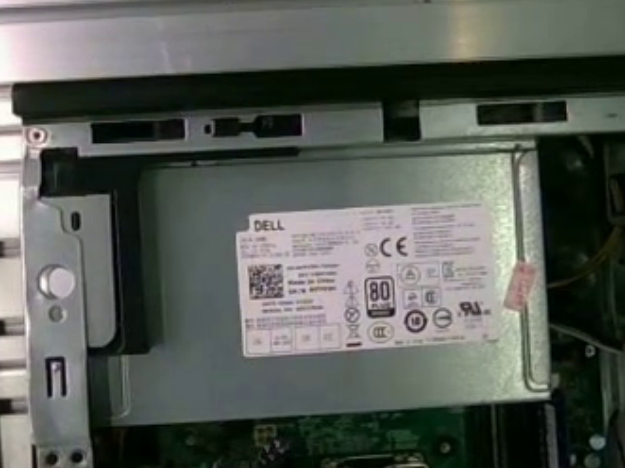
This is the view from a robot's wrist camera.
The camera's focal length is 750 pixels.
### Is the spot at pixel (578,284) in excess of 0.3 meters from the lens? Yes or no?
Yes.

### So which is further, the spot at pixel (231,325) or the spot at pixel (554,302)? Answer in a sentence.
It would be the spot at pixel (554,302).

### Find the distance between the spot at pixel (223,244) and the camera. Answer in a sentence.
Its depth is about 0.221 meters.

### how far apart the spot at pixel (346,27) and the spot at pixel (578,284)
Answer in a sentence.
My estimate is 0.175 meters.

